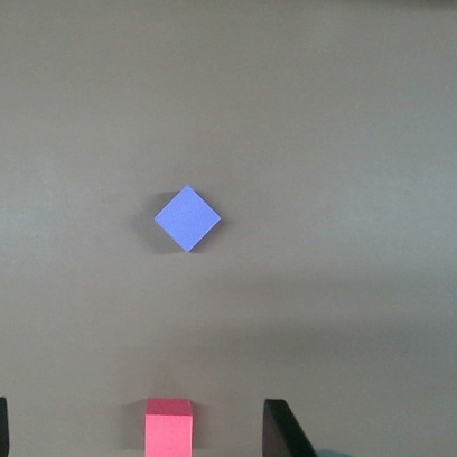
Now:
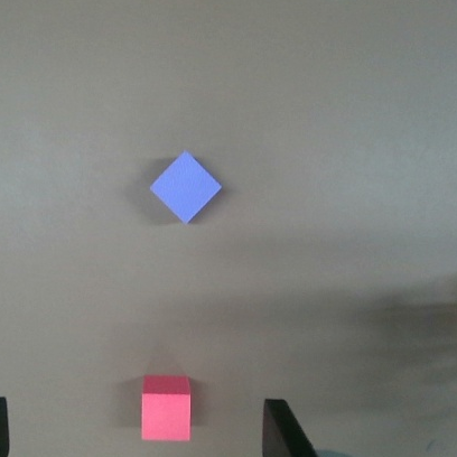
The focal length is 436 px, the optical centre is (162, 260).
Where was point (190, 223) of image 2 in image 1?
[192, 252]
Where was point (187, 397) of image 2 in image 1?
[189, 418]
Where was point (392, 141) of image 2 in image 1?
[379, 177]
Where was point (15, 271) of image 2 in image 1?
[26, 296]
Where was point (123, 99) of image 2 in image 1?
[130, 137]
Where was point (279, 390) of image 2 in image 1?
hidden
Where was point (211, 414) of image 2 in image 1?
[212, 437]
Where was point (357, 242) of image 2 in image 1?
[350, 270]
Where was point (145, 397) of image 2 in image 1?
[148, 417]
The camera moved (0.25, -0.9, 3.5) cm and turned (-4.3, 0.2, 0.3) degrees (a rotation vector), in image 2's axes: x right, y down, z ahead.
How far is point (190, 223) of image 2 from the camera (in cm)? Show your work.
Match in image 1: (192, 252)
Lens distortion: small
Corrected for the turn = (192, 252) rotated by (4.3, -0.2, -0.3) degrees = (190, 219)
Shift in y = 219 - 223 = -4 px, too small to triangulate
Estimated depth ≈ 56.6 cm
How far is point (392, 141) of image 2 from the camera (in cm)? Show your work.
Match in image 1: (379, 177)
Lens distortion: small
Corrected for the turn = (379, 177) rotated by (4.3, -0.2, -0.3) degrees = (380, 142)
Shift in x = 380 - 392 = -12 px
Pixels from centre = 380 - 162 = 218 px
Depth = (focal length · move right - pixels from centre · move ahead) / shift = (436 · 0.25 - 218 · 3.5) / (-12) = (109 - 763) / (-12) = -654 / (-12) = 54.5 cm
